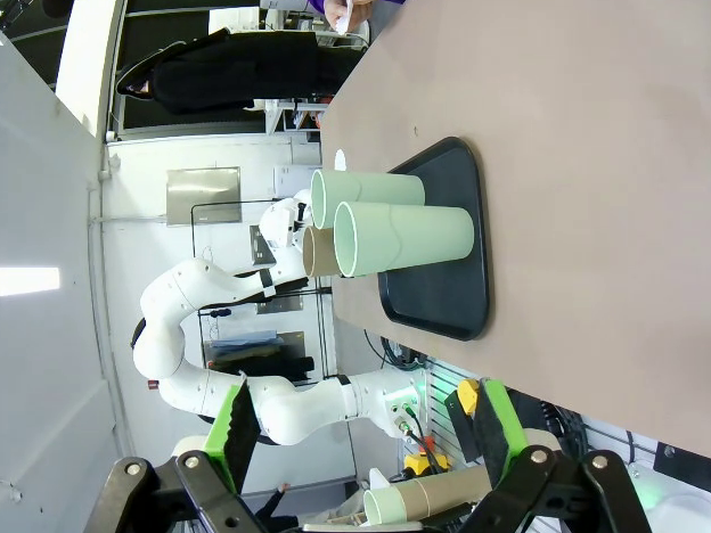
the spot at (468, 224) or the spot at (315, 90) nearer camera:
spot at (468, 224)
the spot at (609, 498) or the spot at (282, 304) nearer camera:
spot at (609, 498)
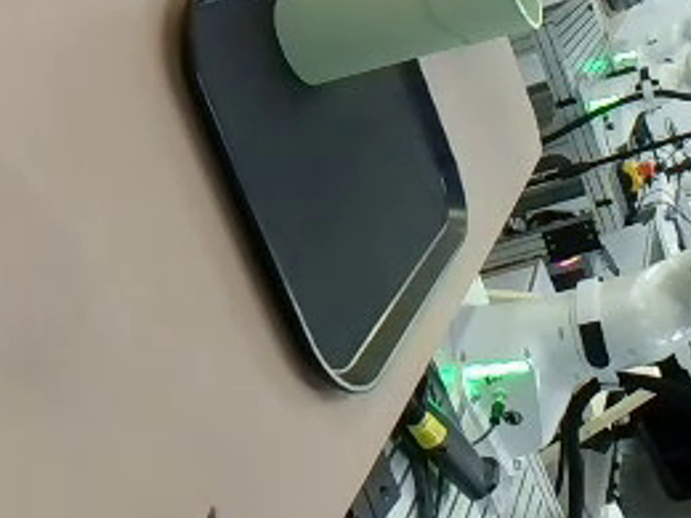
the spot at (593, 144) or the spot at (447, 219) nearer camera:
spot at (447, 219)
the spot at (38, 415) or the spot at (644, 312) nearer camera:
spot at (38, 415)
